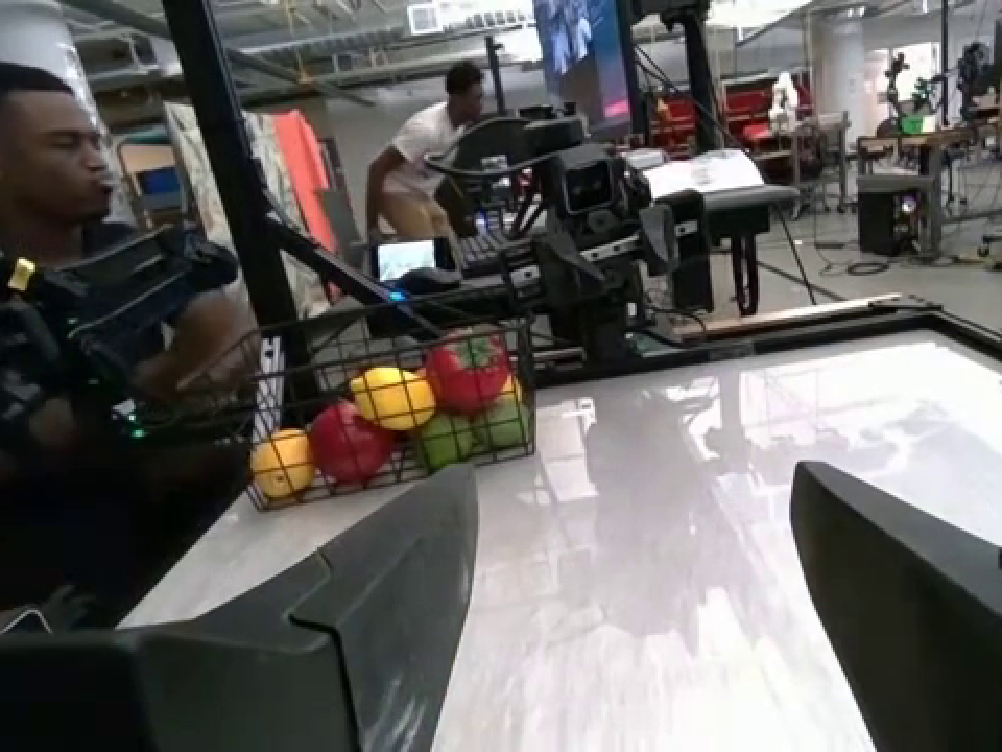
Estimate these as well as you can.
In the picture, is moving to the red tomato at pixel [347, 441] from the centre a move away from or towards the left edge?

towards

Someone sharing the camera's viewpoint is told to glance toward the red tomato at pixel [347, 441]. With 12 o'clock straight ahead, should they glance nearer 3 o'clock or 9 o'clock?

9 o'clock

